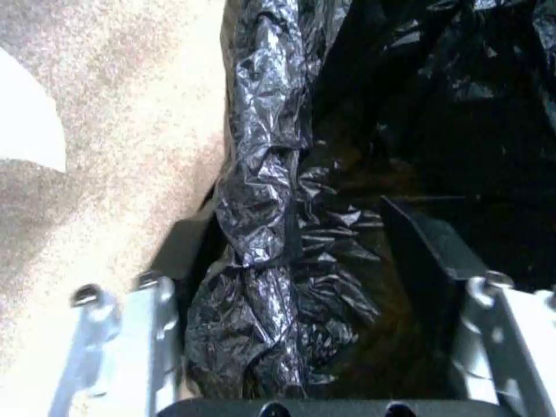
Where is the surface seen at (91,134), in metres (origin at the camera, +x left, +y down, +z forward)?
(0.198, -0.061, 0.298)

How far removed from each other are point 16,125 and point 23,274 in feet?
0.361

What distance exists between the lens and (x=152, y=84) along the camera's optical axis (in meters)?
0.322

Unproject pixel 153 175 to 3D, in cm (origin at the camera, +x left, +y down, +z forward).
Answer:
(13.8, -3.0, 31.2)

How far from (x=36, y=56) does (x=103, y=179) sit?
0.115 m

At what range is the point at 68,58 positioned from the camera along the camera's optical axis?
29.9 centimetres

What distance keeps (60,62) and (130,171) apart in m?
0.110

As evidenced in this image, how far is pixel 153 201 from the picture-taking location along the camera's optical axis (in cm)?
30.9

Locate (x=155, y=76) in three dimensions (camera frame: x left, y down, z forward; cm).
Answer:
(14.2, -11.6, 32.4)

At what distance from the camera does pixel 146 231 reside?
0.995ft

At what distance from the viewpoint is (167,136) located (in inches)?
12.64

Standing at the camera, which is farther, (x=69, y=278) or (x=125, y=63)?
(x=125, y=63)

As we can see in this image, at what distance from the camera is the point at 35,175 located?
279 mm

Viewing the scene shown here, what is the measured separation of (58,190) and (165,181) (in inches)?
3.98

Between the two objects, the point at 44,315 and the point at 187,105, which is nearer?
the point at 44,315

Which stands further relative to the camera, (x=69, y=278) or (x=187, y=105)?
(x=187, y=105)

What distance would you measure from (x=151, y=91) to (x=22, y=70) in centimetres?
12.0

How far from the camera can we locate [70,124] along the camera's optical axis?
0.962ft

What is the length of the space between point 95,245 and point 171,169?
0.312ft

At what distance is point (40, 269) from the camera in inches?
10.68

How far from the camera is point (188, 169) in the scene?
32.4cm
